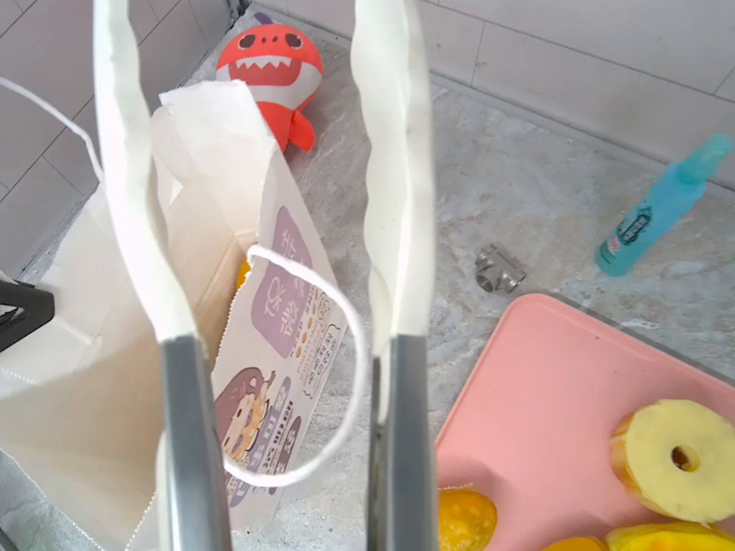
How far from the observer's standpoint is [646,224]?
43.2cm

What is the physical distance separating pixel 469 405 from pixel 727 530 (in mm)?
220

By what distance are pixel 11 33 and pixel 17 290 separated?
0.437m

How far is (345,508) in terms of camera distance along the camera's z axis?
0.423 meters

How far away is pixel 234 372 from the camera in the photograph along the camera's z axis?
0.773ft

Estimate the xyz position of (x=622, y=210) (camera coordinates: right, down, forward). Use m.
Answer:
(0.268, -0.062, 0.536)

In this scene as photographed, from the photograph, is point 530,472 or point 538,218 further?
point 538,218

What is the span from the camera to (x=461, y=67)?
24.65 inches

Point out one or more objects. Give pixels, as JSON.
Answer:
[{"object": "pale ring", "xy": [684, 460]}]

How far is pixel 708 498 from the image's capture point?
37.8cm

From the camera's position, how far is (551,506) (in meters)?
0.418

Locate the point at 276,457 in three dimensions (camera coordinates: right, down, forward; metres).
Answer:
(-0.079, 0.146, 0.366)

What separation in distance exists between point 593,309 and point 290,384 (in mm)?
324

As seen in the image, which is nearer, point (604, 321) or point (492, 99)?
point (604, 321)

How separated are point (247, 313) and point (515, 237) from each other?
37.1 cm

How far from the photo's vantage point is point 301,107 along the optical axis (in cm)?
57.5

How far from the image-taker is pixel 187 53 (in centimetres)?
70.2

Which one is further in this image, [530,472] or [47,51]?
[47,51]
